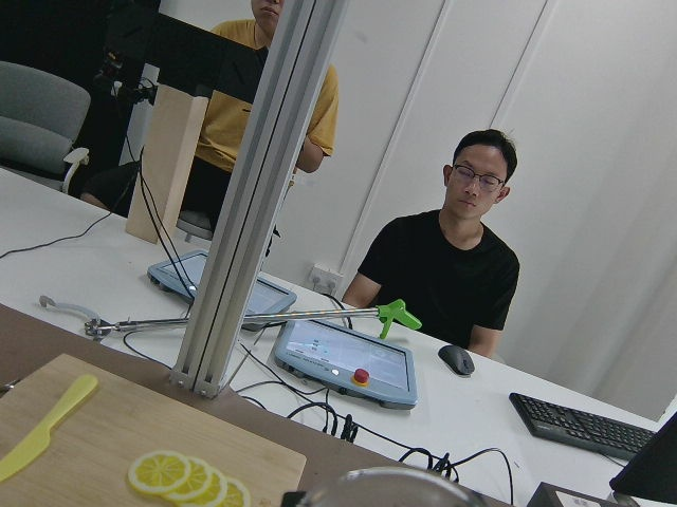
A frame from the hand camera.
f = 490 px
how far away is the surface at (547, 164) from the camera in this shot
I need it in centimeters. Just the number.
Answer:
236.0
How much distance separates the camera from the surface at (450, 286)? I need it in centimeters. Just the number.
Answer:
148.5
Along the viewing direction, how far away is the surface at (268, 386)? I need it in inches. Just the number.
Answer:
35.0
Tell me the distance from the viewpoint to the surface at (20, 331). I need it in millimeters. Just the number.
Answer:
640
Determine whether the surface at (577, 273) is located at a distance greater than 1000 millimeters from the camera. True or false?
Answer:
true
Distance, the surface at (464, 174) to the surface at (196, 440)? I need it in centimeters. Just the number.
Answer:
107.5
